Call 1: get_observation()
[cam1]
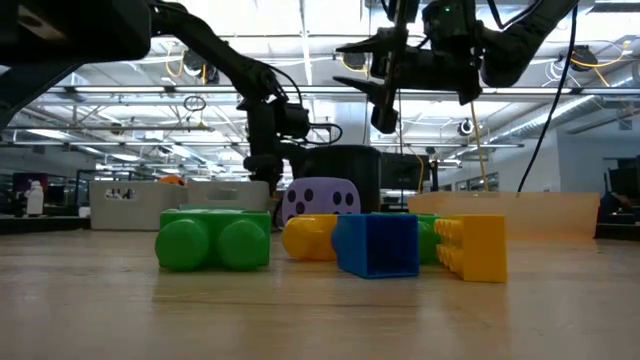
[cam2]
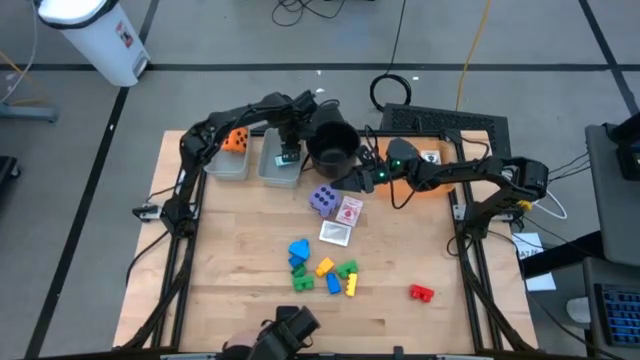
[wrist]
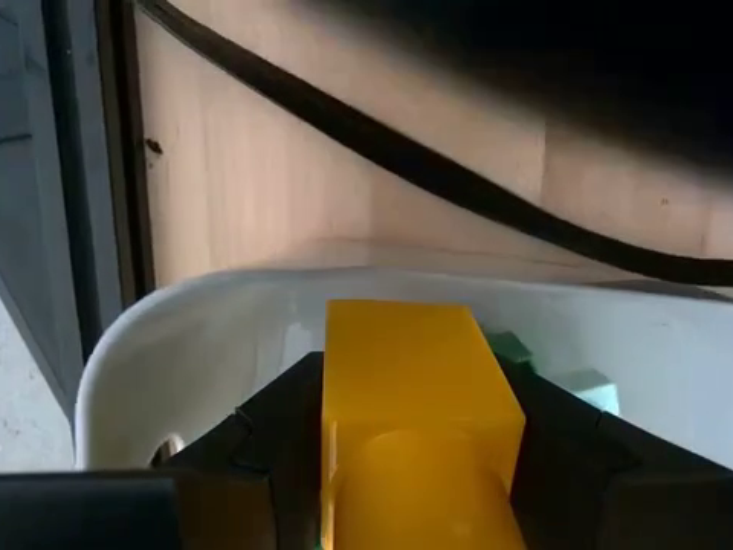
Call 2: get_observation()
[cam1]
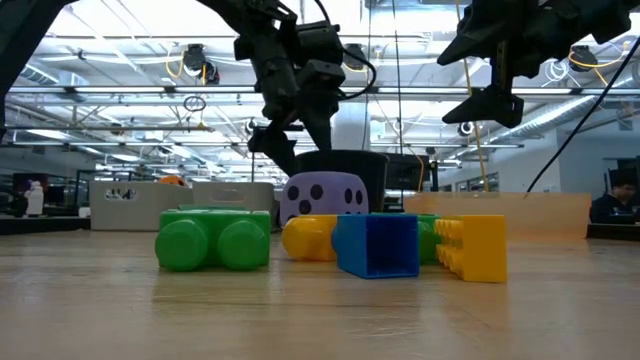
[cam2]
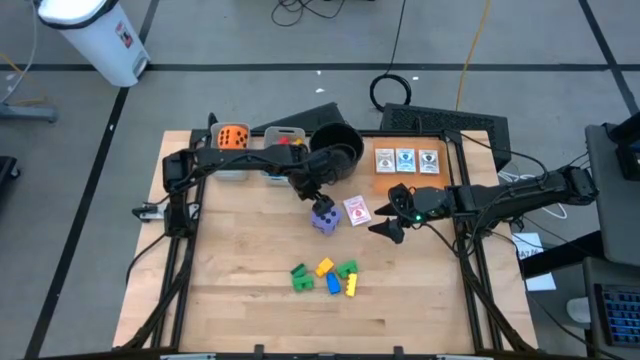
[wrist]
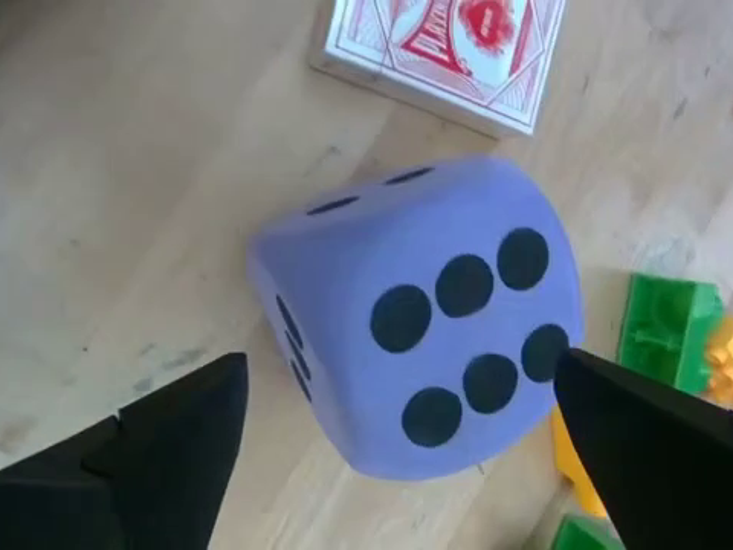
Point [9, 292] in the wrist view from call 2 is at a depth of 15.3 cm.
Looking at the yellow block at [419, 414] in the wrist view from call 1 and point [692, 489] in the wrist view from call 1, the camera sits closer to point [692, 489] in the wrist view from call 1.
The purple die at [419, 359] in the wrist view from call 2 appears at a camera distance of 12.5 cm.
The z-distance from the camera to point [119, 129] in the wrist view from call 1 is 12.8 cm.
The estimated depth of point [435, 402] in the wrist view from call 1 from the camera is 7.3 cm.
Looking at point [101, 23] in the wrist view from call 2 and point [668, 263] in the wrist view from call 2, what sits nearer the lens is point [101, 23] in the wrist view from call 2.
